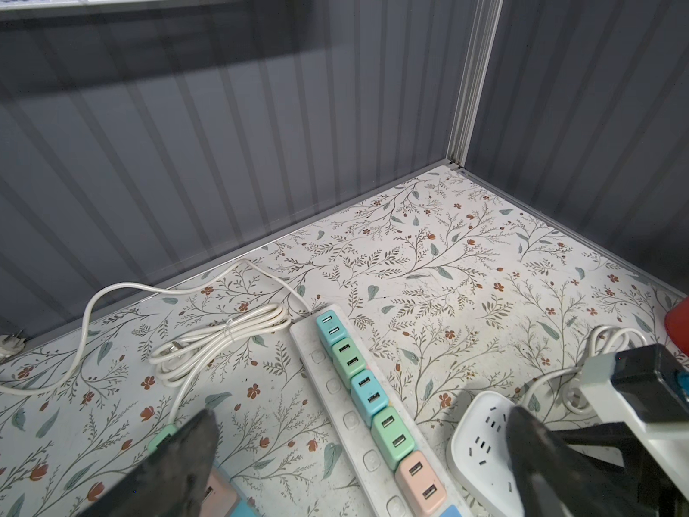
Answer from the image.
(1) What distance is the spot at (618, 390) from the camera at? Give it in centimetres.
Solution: 16.4 centimetres
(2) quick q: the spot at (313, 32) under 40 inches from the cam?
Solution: Yes
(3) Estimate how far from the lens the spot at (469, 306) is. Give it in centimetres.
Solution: 44.5 centimetres
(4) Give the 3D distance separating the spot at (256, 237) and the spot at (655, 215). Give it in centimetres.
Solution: 73.9 centimetres
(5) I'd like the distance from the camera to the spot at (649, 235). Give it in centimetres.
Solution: 49.7 centimetres
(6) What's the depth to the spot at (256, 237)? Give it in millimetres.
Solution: 605 millimetres
